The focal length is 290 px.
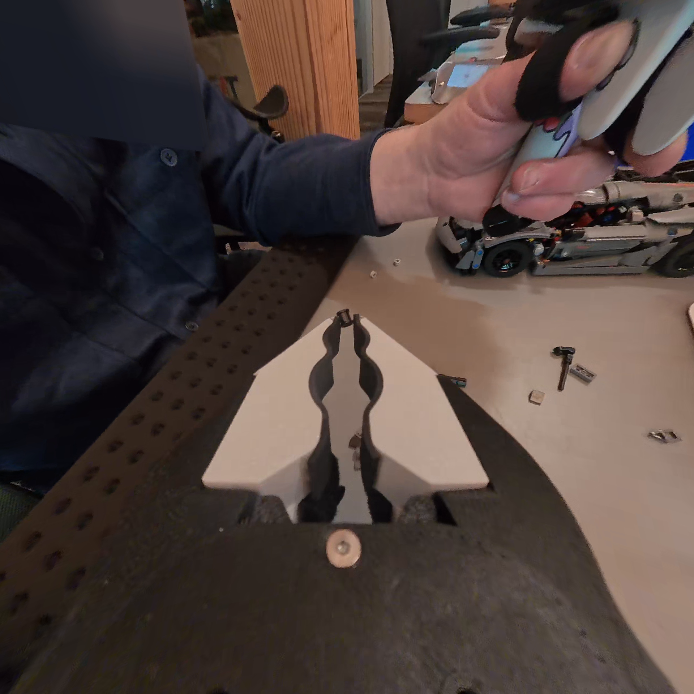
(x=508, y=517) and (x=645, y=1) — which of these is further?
(x=645, y=1)

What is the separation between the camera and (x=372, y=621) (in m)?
0.042

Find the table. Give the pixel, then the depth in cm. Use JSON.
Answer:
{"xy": [469, 319], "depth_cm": 28.3}

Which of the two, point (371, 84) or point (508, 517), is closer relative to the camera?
point (508, 517)

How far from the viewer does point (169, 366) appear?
25.9 cm

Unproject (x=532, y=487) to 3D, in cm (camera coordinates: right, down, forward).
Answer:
(4.0, 3.0, 6.3)

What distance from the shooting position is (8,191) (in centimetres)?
19.9

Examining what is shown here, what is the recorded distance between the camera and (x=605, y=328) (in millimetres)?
259

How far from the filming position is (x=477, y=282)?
31.3cm

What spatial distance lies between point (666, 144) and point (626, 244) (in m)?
0.179

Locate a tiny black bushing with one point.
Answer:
(343, 318)

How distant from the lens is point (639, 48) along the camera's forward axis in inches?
4.44

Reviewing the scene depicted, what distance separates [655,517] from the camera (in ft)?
0.569

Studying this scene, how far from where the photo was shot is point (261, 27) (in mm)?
532

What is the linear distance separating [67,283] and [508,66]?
345 millimetres

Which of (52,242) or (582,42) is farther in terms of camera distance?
(52,242)

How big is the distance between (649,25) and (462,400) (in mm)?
159

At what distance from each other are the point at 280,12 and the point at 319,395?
731mm

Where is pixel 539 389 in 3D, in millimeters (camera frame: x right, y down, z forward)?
(153, 34, 232)
